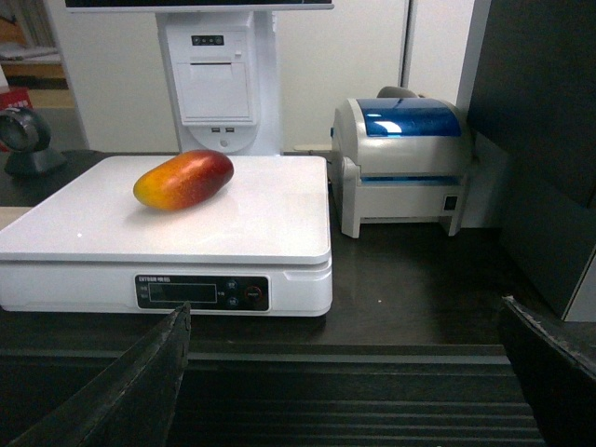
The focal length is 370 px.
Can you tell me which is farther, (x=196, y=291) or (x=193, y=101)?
(x=193, y=101)

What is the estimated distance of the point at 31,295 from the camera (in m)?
0.385

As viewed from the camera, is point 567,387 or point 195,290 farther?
point 195,290

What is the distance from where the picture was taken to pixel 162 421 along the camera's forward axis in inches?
3.42

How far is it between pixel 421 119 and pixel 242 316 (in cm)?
34.0

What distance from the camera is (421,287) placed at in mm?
455

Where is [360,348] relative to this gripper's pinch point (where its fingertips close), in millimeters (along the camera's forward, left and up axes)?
(279, -48, -95)

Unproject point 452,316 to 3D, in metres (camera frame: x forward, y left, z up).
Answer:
(0.412, -0.162, -0.092)

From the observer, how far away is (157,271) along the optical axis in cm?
36.5

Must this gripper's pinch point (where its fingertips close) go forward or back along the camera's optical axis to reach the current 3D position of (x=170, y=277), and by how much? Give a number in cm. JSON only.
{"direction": "forward", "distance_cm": 26.3}

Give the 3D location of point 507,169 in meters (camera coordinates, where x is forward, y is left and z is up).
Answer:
(0.503, -0.273, 0.085)

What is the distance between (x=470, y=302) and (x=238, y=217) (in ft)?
0.927

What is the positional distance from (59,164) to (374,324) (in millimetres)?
759

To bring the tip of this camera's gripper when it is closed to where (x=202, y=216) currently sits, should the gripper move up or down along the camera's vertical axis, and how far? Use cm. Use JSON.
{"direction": "up", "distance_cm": 4.1}

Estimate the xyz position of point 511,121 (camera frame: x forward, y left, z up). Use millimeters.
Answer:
(392, -218, 116)

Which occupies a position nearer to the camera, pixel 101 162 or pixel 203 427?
pixel 203 427

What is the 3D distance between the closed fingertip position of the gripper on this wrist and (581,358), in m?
0.054

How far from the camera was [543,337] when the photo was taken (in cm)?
8.1

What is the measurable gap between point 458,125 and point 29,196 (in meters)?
0.741

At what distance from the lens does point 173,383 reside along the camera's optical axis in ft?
0.298

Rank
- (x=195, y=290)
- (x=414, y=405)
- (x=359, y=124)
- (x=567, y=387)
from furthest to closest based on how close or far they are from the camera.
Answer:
1. (x=359, y=124)
2. (x=414, y=405)
3. (x=195, y=290)
4. (x=567, y=387)

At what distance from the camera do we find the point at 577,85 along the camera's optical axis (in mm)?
293

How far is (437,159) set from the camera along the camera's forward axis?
0.497 meters

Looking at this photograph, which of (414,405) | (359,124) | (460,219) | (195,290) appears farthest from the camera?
(460,219)

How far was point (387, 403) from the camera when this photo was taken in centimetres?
41.3

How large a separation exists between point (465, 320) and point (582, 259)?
0.416 ft

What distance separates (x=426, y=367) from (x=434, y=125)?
0.304 m
